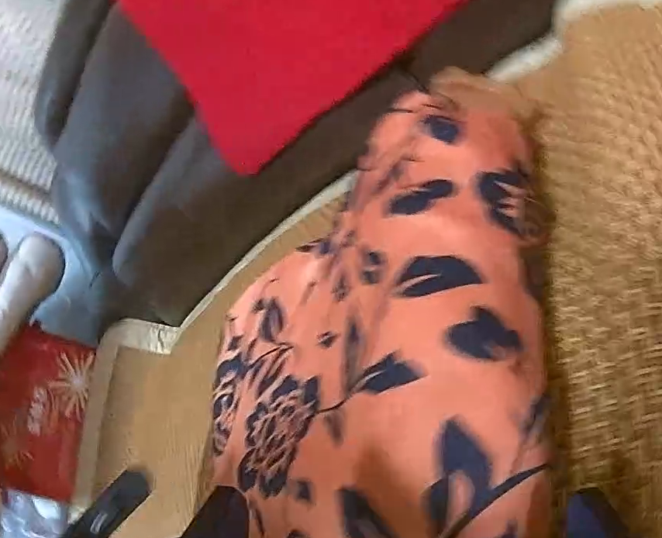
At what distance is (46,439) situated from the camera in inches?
26.69

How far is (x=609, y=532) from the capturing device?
0.072 metres

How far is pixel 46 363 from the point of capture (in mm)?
723

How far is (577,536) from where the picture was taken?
8.4 cm

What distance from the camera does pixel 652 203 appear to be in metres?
0.137

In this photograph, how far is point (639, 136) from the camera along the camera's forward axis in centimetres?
15.3
